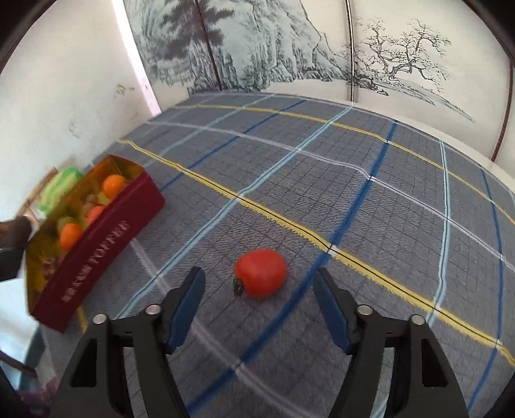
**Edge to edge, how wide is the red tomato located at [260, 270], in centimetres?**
3.4 centimetres

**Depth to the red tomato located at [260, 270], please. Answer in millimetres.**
118 millimetres

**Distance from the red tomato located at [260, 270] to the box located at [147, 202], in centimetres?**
15.1 centimetres

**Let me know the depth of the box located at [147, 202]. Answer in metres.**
0.193 metres

